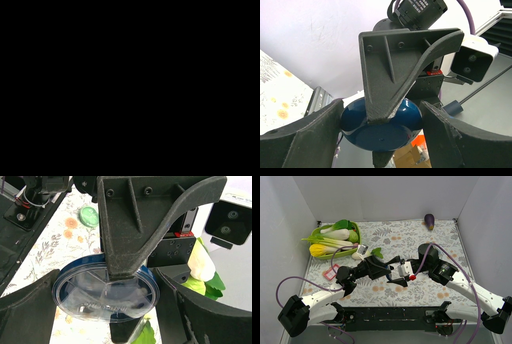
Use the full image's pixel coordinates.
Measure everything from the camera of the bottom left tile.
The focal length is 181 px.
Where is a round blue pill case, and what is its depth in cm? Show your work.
Location: (81, 299)
Endpoints: (55, 282), (159, 294)
Apparent size = √((159 − 55)² + (294 − 282)²) = 105 px
True size ≈ 7.0 cm
Depth = focal length × true size ÷ apparent size = 181 × 7.0 ÷ 105 = 12.1 cm
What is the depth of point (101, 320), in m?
0.141
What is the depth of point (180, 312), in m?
0.089
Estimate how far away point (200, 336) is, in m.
0.070
